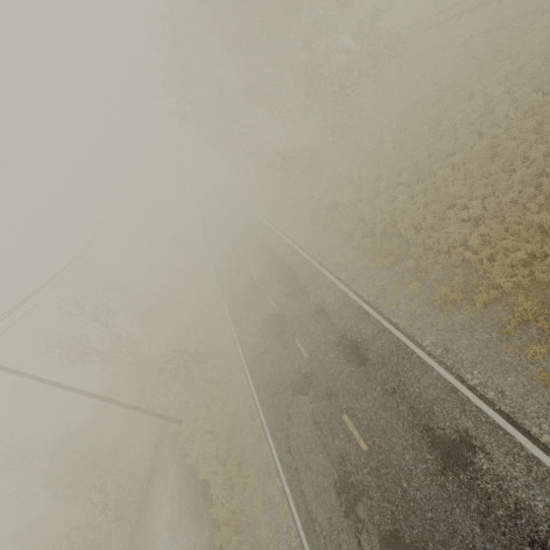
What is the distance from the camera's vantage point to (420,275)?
13.0 meters

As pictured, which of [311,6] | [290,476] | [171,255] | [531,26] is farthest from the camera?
[171,255]

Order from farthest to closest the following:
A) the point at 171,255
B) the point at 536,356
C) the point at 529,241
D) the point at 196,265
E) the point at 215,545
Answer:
the point at 171,255 → the point at 196,265 → the point at 215,545 → the point at 529,241 → the point at 536,356

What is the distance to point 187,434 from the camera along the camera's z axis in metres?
19.6

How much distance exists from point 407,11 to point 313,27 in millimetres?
16688

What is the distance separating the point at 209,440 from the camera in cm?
1744

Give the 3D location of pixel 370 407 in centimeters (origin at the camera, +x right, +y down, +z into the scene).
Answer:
(341, 474, 1136)

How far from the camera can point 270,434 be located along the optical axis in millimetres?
14368

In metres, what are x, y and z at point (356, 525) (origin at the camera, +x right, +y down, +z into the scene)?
(2.46, 7.59, 9.66)

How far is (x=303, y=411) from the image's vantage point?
1354cm

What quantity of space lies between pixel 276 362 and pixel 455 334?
883 centimetres

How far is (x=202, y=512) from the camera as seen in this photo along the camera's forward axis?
1551 cm

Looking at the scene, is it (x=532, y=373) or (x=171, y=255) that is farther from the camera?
(x=171, y=255)

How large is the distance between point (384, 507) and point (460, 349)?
5334 mm

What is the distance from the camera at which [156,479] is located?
20030 mm

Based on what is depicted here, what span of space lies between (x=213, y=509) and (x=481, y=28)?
101 ft

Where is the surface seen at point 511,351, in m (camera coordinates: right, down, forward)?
(6.97, 2.25, 9.33)

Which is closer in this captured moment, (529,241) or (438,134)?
(529,241)

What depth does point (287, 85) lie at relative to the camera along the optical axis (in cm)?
2487

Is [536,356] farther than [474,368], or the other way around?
[474,368]

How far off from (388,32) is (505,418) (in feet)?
77.9

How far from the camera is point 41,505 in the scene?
33184 millimetres
